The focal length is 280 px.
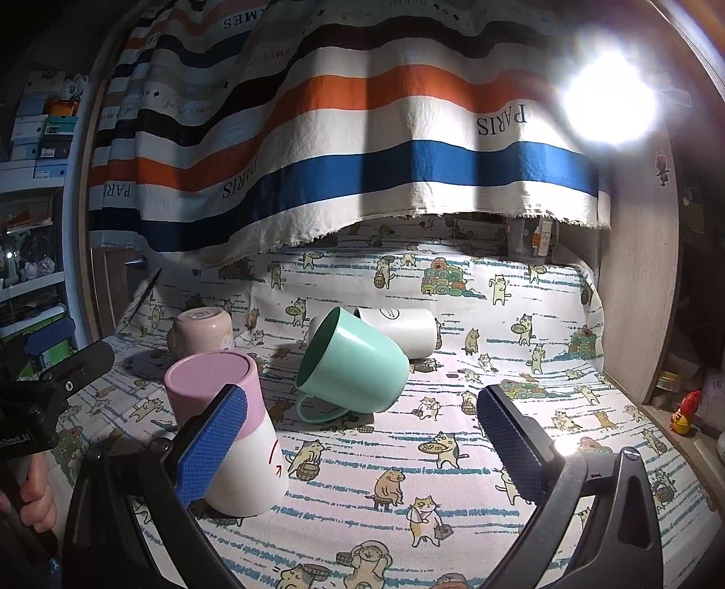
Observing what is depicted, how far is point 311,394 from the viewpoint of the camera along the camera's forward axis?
0.242 meters

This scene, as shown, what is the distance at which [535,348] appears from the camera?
398 mm

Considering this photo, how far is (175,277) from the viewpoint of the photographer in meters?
0.518

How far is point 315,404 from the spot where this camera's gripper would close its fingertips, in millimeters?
192

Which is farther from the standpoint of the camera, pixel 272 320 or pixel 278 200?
pixel 272 320

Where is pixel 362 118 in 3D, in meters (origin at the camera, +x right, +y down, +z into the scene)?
(0.000, -0.294, 0.366)

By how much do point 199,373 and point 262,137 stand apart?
0.404 m

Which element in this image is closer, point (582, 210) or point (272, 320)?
point (582, 210)

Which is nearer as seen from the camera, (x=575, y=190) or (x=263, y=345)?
(x=575, y=190)

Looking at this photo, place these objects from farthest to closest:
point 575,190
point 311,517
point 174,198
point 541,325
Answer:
point 174,198 > point 541,325 > point 575,190 > point 311,517

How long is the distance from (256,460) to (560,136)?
1.747 ft

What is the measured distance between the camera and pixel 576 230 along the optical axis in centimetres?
41.4

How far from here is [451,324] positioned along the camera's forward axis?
441mm

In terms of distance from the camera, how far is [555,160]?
298 millimetres

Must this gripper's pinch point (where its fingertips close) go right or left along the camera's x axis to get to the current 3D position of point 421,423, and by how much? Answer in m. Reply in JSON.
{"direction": "right", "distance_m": 0.059}

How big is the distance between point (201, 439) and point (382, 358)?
0.627 ft

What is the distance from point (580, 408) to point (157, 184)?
817mm

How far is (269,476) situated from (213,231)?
0.433m

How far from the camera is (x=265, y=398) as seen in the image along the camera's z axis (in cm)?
30.1

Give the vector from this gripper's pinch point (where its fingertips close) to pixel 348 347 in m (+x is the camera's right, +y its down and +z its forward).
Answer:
(-0.013, -0.002, 0.104)

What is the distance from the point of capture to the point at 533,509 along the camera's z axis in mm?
142

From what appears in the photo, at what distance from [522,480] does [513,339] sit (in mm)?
401

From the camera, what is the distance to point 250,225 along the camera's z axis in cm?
37.8

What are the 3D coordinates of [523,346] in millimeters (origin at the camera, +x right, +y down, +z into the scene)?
(267, 67, 404)

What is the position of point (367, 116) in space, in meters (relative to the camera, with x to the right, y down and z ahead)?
(0.008, -0.298, 0.365)

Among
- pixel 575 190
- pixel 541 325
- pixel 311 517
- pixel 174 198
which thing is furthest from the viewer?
pixel 174 198

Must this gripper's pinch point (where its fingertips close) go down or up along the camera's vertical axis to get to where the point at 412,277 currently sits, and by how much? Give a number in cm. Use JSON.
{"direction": "up", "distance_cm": 8.3}
